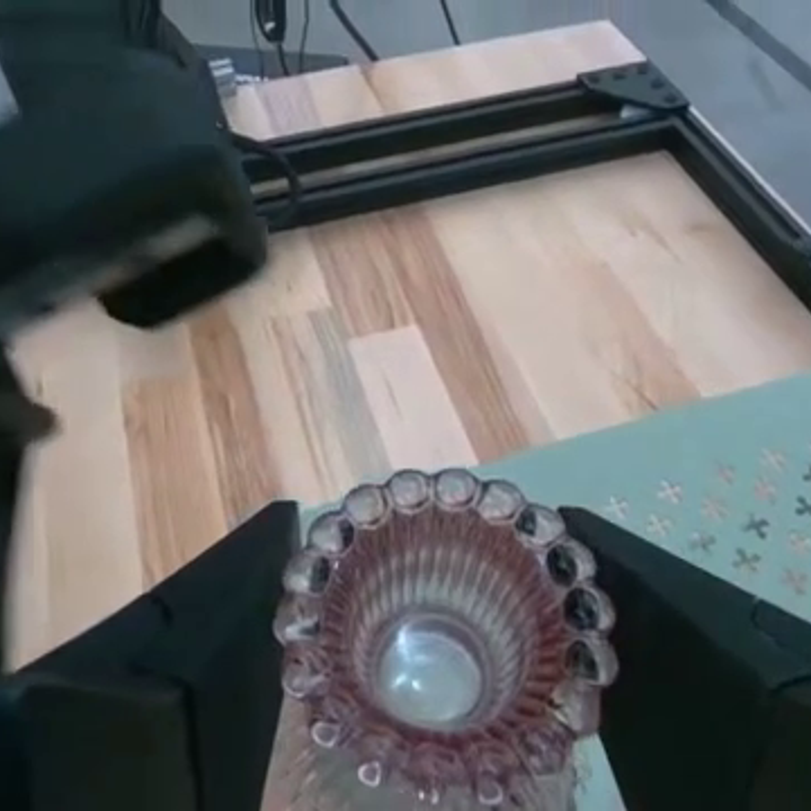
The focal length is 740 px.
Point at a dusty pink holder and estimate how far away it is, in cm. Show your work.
Pixel: (444, 616)
Opposite edges: (280, 638), (604, 638)
Size in the image = 604 - 280 = 324 px
Real size: about 3.7 cm
Depth = focal length * real size / size in the image = 740 * 3.7 / 324 = 8.5 cm
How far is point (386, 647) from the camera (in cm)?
9.2
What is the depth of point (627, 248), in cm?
47.2
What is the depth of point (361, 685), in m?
0.090
